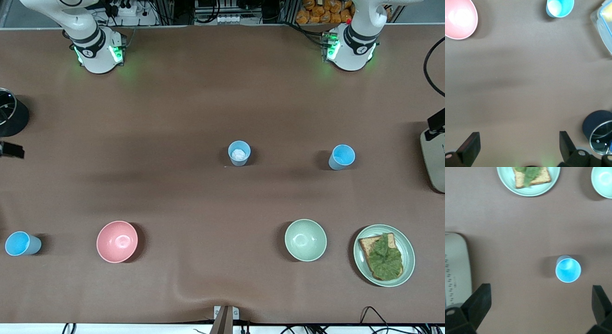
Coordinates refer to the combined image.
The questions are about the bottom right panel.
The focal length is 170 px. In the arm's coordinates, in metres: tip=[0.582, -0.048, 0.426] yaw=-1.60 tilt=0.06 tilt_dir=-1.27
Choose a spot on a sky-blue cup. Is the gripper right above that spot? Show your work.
Sky-blue cup: pixel (568, 270)
Spot straight below the gripper: (542, 239)
Error right in the image ≈ 0.087 m
Error up in the image ≈ -0.107 m
Image right, in the arm's axes = (cos(yaw), sin(yaw)) = (cos(-1.60), sin(-1.60)) = (-0.029, -1.000)
Image up, in the arm's axes = (-sin(yaw), cos(yaw)) = (1.000, -0.029)
Move = error right × image right + error up × image up = 0.087 × (-0.029, -1.000) + (-0.107) × (1.000, -0.029) = (-0.110, -0.084) m
New position = tip + move = (0.582, -0.048) + (-0.110, -0.084) = (0.472, -0.132) m
Length of the move = √((-0.110)² + (-0.084)²) = 0.138 m
Lined up (within 0.02 m)? 0.138 ≥ 0.02, so no
